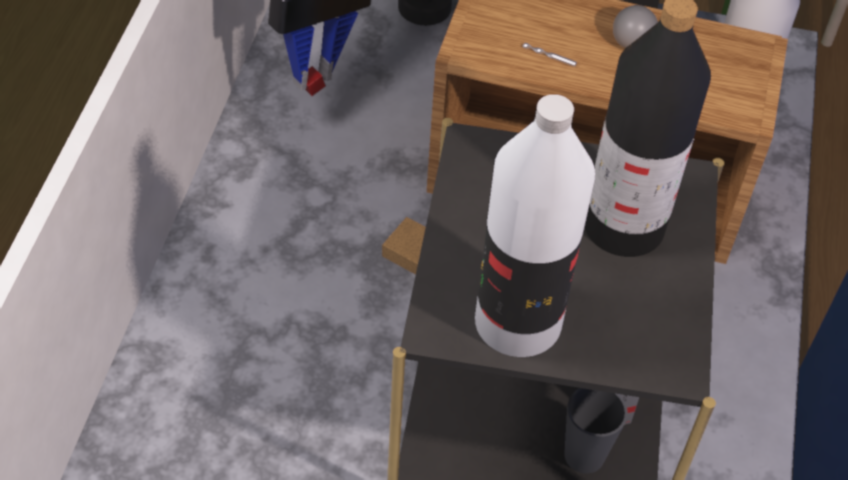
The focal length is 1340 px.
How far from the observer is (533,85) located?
165.1 cm

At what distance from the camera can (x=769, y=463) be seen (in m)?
1.625

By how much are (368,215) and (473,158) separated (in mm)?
375

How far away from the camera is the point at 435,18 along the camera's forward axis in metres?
2.057

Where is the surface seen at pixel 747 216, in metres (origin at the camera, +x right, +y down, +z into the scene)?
(0.450, -0.033, 1.863)

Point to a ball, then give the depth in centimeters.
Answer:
[632,24], 164.9 centimeters

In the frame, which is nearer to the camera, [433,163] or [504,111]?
[433,163]

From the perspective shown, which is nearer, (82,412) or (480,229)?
(480,229)

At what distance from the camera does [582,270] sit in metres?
1.398

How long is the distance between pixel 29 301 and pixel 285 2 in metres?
0.507

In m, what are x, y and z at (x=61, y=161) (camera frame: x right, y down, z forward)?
(-0.383, -0.083, 1.416)

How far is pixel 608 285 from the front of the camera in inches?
54.63

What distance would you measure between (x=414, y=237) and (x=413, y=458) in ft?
1.058

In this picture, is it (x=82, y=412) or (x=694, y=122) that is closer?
(x=694, y=122)

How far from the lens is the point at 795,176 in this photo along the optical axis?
75.29 inches

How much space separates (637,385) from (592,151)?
30.7 centimetres

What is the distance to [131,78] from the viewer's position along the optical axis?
1.534 meters

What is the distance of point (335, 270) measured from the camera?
5.823 feet
